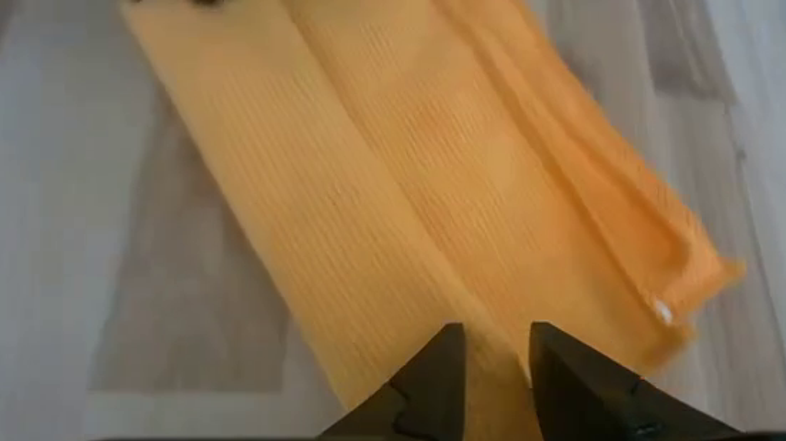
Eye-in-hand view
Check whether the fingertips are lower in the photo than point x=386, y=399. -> no
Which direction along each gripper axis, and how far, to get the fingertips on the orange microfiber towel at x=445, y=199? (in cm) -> left 1.2 centimetres / up 2.1 centimetres / forward 5.0 centimetres
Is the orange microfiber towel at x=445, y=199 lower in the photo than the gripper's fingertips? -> no
